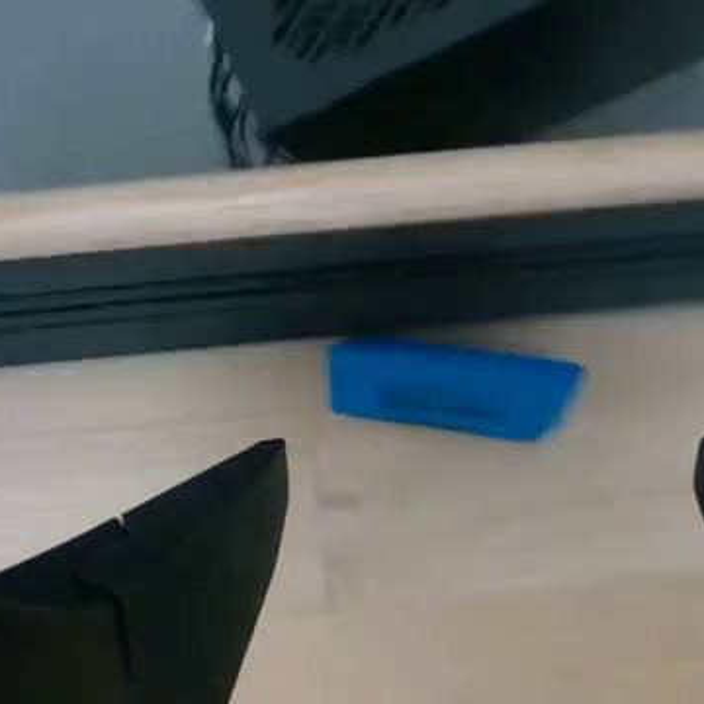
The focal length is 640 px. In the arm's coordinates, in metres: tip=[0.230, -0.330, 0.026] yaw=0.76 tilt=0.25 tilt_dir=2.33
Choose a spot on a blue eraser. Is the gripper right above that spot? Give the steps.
Blue eraser: at (456, 388)
Spot straight below the gripper: (478, 428)
Error right in the image ~ -0.004 m
Error up in the image ~ 0.010 m
Image right, in the arm's axes = (cos(yaw), sin(yaw)) = (cos(0.76), sin(0.76)) = (0.725, 0.689)
Image up, in the arm's axes = (-sin(yaw), cos(yaw)) = (-0.689, 0.725)
Move = error right * image right + error up * image up = -0.004 * (0.725, 0.689) + 0.010 * (-0.689, 0.725) = (-0.010, 0.004) m
Target = tip + move = (0.230, -0.330) + (-0.010, 0.004) = (0.220, -0.326) m
Length of the move = sqrt((-0.010)**2 + 0.004**2) = 0.011 m
Lined up (within 0.02 m)? 0.011 < 0.02, so yes
